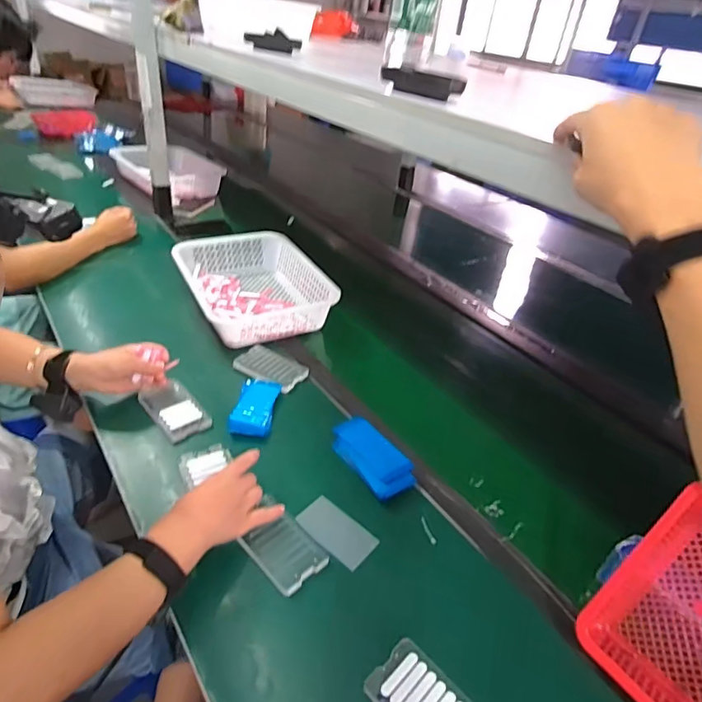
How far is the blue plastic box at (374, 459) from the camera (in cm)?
72.0
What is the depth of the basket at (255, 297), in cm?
104.3
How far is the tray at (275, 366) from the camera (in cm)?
87.8
